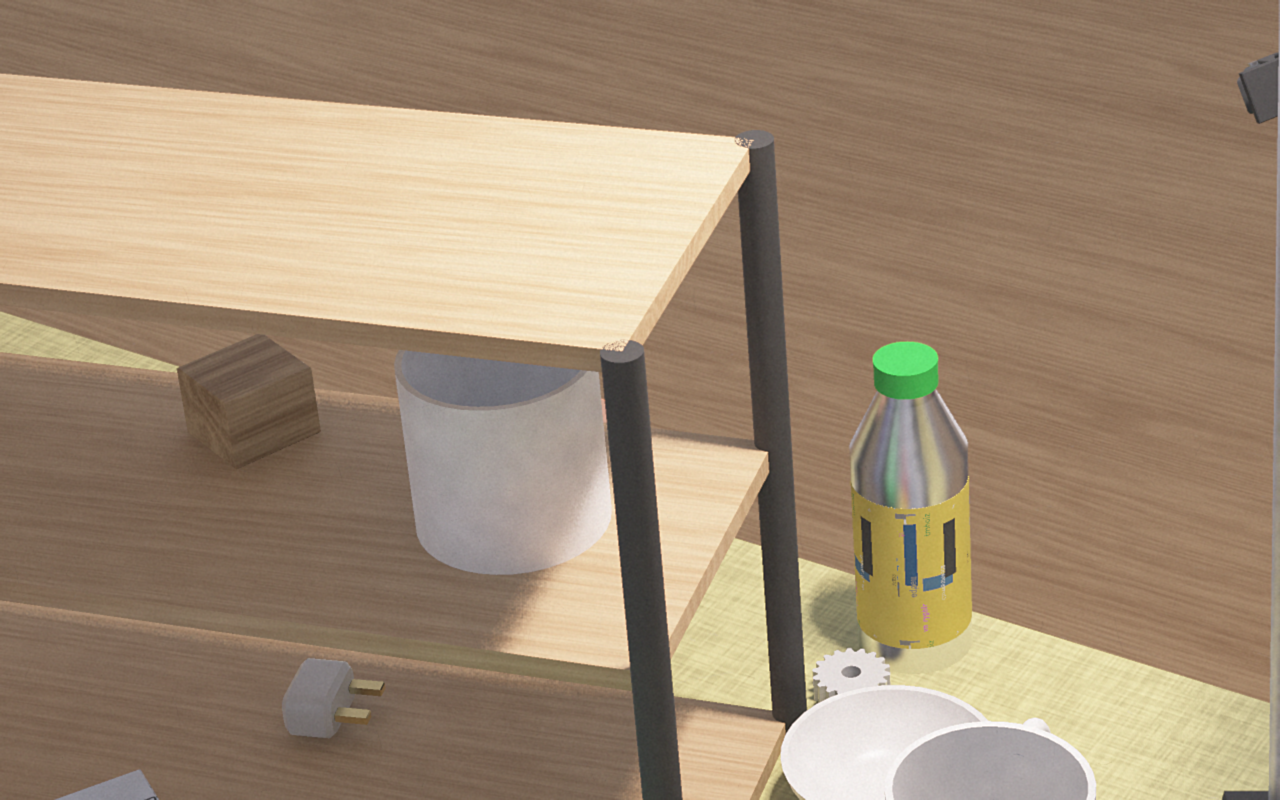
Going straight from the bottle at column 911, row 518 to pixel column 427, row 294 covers 0.3 m.
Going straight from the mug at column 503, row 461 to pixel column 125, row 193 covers 0.2 m.
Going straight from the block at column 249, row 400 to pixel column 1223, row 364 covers 1.7 m.
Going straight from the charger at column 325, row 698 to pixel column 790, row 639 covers 0.2 m.
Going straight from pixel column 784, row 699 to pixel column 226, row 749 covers 0.3 m.
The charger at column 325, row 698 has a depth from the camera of 1.5 m.
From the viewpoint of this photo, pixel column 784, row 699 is 1.5 m away.
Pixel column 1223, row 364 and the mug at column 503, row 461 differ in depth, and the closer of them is the mug at column 503, row 461.
